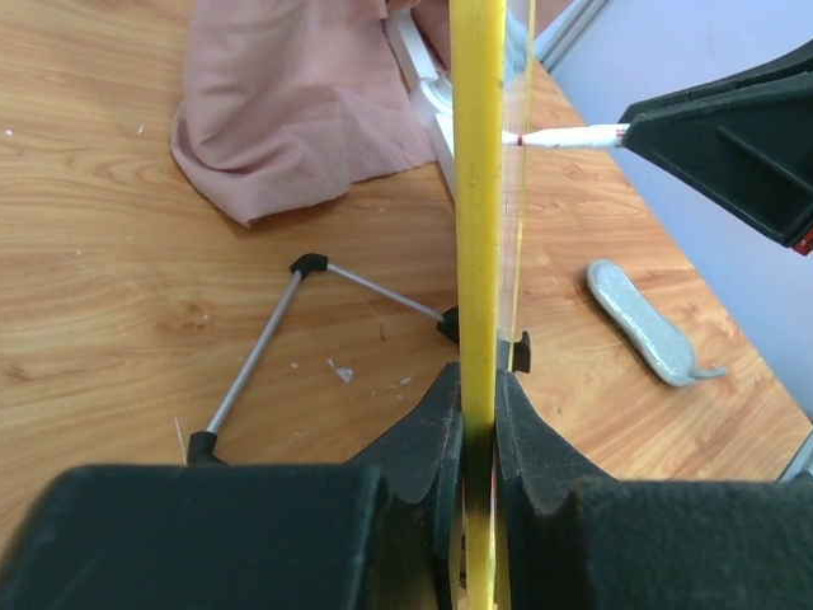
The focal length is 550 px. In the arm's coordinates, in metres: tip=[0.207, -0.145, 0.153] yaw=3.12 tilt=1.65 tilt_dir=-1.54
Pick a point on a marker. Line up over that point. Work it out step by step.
Marker: at (596, 136)
Where the gripper would land: (283, 556)
Gap right in the picture ≈ 0.032 m
Gap up in the picture ≈ 0.120 m
Picture right, in the arm's axes = (cos(yaw), sin(yaw)) = (cos(3.12), sin(3.12)) = (-1.000, 0.022)
Picture up, in the arm's axes = (-sin(yaw), cos(yaw)) = (-0.022, -1.000)
Move = gap right · picture right + gap up · picture up = 0.032 · (-1.000, 0.022) + 0.120 · (-0.022, -1.000) = (-0.035, -0.119) m
Goal = tip + move = (0.207, -0.145) + (-0.035, -0.119) = (0.172, -0.264) m
Length of the move = √((-0.035)² + (-0.119)²) = 0.124 m
Lined up before moving (within 0.02 m)? 0.124 ≥ 0.02, so no
